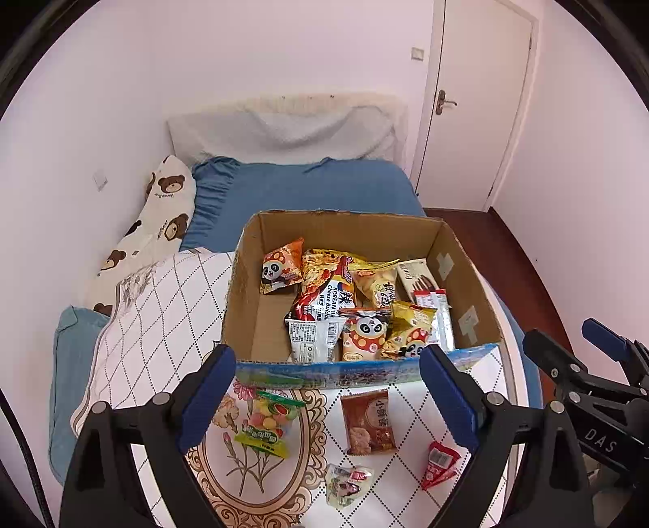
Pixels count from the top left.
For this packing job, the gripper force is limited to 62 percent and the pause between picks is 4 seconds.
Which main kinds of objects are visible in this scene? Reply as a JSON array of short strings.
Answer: ["cardboard box", "snack packets", "bed", "pillow", "door", "gripper"]
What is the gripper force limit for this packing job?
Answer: The gripper force is limited to 62 percent.
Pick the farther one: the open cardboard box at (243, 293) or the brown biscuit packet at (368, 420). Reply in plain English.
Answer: Of the open cardboard box at (243, 293) and the brown biscuit packet at (368, 420), the one farther from the camera is the open cardboard box.
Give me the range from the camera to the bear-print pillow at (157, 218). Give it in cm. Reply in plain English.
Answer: From where the picture was taken, the bear-print pillow at (157, 218) is about 99.6 cm away.
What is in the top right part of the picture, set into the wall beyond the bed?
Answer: A white door
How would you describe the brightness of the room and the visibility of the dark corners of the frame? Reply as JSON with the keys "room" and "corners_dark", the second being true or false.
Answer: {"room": "bright", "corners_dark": true}
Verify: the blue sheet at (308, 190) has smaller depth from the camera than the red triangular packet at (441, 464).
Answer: Nope
